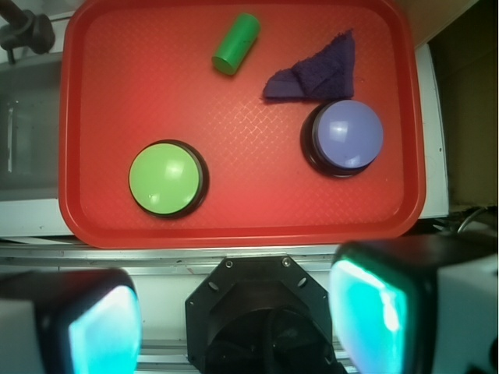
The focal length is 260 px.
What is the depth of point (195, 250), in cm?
26.8
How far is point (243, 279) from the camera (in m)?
0.256
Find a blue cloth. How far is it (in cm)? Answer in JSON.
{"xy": [316, 74], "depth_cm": 26.6}
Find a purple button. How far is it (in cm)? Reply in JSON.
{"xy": [343, 135], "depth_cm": 25.5}
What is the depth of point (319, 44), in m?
0.294
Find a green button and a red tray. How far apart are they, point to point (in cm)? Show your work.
Green button: pixel (164, 178), depth ≈ 24.9 cm
Red tray: pixel (94, 226), depth ≈ 27.6 cm
Difference in the image plane ≈ 10.0 cm
Depth difference = 27.6 - 24.9 = 2.7 cm
Total distance = sqrt(difference in the image plane^2 + depth difference^2) = sqrt(10.0^2 + 2.7^2) = 10.4 cm
